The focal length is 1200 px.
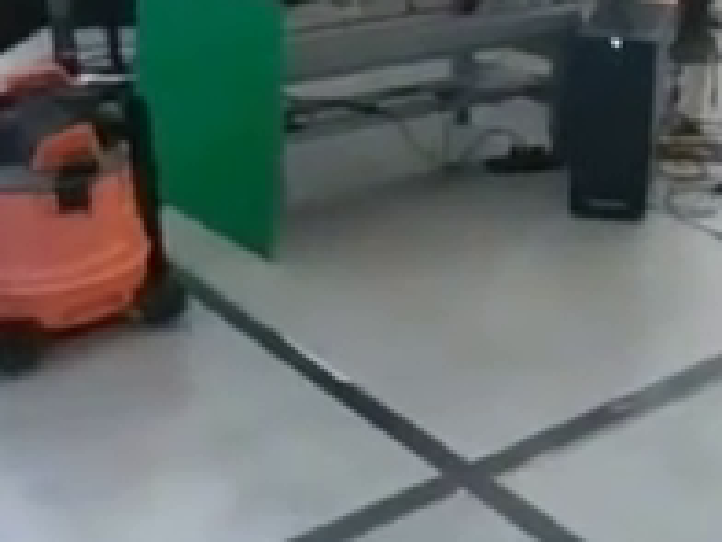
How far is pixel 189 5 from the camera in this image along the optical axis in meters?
3.609

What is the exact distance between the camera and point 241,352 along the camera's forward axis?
9.817ft

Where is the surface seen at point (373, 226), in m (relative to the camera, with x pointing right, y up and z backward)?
(0.049, 0.128, -3.742)

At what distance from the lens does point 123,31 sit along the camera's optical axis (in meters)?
3.957

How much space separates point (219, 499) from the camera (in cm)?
240.1

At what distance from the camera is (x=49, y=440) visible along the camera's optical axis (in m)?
2.632

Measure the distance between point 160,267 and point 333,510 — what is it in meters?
1.087

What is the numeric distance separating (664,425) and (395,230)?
1.337 m

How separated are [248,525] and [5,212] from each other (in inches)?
41.49

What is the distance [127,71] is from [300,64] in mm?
670

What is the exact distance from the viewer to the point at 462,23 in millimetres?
3760

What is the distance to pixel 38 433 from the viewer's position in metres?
2.651

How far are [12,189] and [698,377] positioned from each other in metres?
1.666

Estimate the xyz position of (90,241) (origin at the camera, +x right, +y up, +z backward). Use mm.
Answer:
(-642, 62, -3008)

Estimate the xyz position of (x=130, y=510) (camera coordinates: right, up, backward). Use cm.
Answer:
(-44.6, -47.2, -236.9)

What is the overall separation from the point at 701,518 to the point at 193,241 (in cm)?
187.4

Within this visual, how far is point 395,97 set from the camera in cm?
415.7

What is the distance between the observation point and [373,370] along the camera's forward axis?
2897 mm
